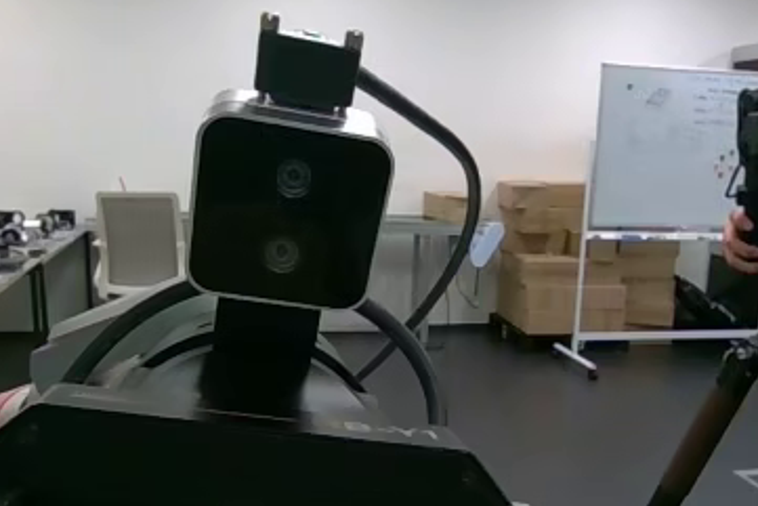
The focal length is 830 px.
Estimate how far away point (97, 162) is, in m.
4.869
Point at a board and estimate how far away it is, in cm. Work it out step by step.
Pixel: (658, 148)
Opposite edges: (681, 230), (693, 71)
Size in the image = √((693 - 681)² + (230 - 71)²) = 159 px
True size ≈ 92.1 cm
Distance from the camera = focal length · true size / size in the image = 830 · 92.1 / 159 = 480.8 cm
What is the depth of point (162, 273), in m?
4.372
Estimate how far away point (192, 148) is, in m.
4.952
